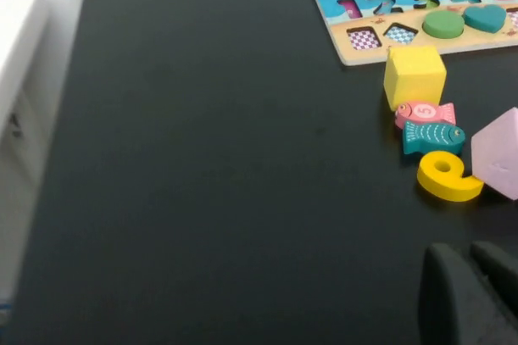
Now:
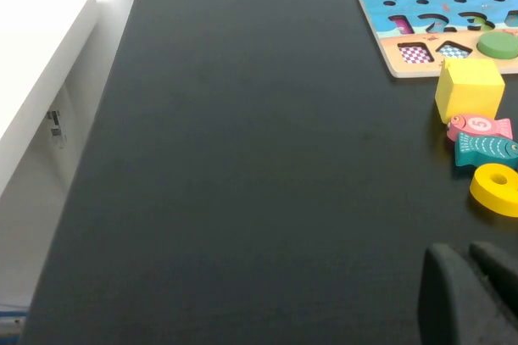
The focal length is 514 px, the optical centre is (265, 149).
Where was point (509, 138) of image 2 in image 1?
[453, 123]
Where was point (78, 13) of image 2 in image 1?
[26, 17]
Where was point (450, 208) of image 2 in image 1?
[399, 198]
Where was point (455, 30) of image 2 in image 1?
[402, 11]
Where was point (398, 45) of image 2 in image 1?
[347, 31]
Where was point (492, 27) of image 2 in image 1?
[437, 4]
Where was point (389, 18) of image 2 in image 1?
[338, 1]
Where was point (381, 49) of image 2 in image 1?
[331, 36]
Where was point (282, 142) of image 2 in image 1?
[240, 144]
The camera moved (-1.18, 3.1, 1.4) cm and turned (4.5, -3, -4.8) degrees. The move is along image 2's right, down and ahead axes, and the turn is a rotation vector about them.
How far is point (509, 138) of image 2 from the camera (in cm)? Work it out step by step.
Same point in image 1: (453, 123)
Lens distortion: small
Without the rotation = (453, 123) rotated by (-4.5, 3, 4.8) degrees = (484, 181)
Shift in y = 181 − 138 = 43 px
Pixels from centre = 181 − 149 = 32 px
Depth = (focal length × move down − pixels from centre × move ahead) ÷ shift = (514 × 3.1 − 32 × 1.4) ÷ 43 = (1593.4 − 44.8) ÷ 43 = 1548.6 ÷ 43 = 36.0 cm
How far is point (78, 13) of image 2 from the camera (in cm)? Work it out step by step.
Same point in image 1: (26, 17)
Lens distortion: small
Without the rotation = (26, 17) rotated by (-4.5, 3, 4.8) degrees = (72, 44)
Shift in y = 44 − 13 = 31 px
Pixels from centre = 44 − 149 = -105 px
Depth = (focal length × move down − pixels from centre × move ahead) ÷ shift = (514 × 3.1 − (-105) × 1.4) ÷ 31 = (1593.4 − (-147)) ÷ 31 = 1740.4 ÷ 31 = 56.1 cm
